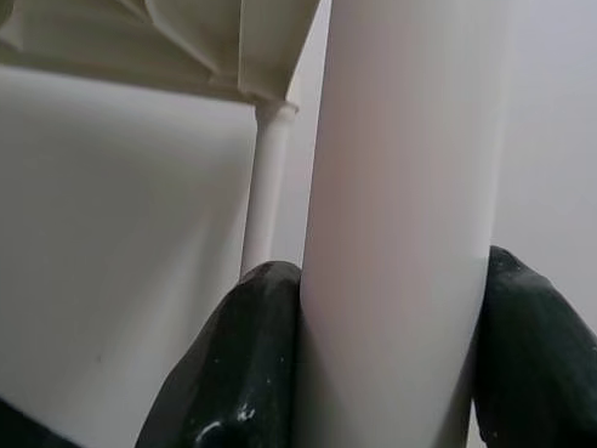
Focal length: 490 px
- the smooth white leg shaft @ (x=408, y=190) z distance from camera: 0.070 m
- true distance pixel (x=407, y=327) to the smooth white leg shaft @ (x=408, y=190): 0.020 m
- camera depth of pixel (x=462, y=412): 0.075 m
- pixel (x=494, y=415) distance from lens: 0.071 m
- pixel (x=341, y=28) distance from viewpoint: 0.076 m
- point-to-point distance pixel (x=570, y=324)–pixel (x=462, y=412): 0.022 m
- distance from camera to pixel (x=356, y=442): 0.072 m
